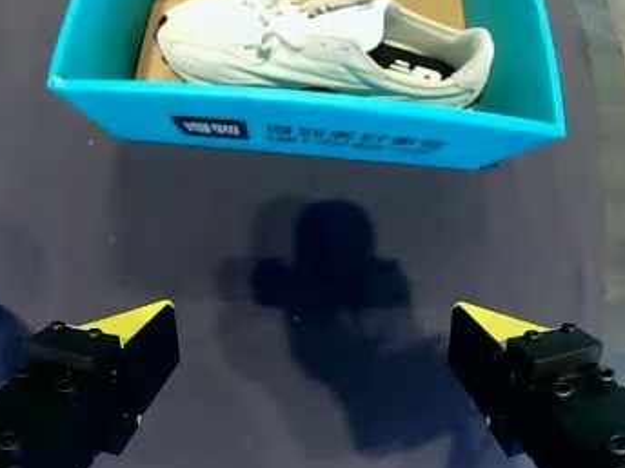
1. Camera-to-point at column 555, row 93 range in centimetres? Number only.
23.4
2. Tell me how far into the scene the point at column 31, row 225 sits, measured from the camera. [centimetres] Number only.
32.5
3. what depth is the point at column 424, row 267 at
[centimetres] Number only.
36.4
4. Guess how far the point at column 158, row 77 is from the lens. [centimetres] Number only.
33.5
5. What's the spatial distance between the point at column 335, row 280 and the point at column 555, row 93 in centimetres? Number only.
25.0
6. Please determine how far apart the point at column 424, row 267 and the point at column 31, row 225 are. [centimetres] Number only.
40.6
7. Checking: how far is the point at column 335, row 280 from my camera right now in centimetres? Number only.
35.5
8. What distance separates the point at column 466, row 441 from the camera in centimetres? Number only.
37.0
